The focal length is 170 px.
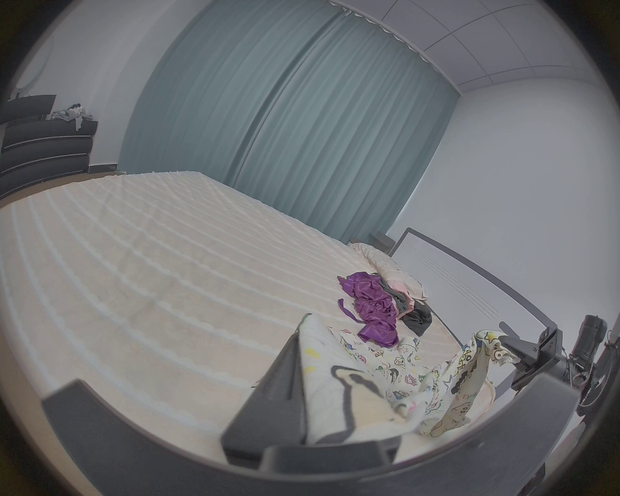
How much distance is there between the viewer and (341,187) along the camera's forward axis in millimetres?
1579

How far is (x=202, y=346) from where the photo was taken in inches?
8.35

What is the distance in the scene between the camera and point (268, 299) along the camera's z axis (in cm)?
39.6

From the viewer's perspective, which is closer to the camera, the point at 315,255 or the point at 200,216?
the point at 200,216

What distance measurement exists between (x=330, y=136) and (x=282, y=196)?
2.425 feet

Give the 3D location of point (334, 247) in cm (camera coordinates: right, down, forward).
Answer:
(17.9, -0.3, 118.2)

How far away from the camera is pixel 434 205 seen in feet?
4.421

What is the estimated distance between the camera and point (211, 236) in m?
0.506

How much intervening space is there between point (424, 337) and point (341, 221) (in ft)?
4.323

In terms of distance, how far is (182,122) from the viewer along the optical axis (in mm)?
1130

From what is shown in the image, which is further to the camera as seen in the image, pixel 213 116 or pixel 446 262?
pixel 213 116

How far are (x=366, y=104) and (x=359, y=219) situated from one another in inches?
47.71

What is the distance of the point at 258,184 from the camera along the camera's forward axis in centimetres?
148.9

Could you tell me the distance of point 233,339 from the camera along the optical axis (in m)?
0.255

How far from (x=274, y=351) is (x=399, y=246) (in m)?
1.616

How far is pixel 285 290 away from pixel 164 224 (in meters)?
0.421

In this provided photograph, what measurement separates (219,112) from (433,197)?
2194 mm

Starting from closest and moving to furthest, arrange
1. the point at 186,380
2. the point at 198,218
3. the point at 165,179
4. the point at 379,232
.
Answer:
the point at 186,380 < the point at 198,218 < the point at 165,179 < the point at 379,232

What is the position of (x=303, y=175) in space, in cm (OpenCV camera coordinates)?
(-5.4, -68.1, 150.2)

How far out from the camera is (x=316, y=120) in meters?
1.314

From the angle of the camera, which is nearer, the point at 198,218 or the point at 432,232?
the point at 198,218

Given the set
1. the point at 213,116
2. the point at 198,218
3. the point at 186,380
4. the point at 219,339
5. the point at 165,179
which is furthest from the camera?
the point at 213,116

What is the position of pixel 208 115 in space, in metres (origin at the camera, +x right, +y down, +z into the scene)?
(-0.931, -1.233, 1.151)
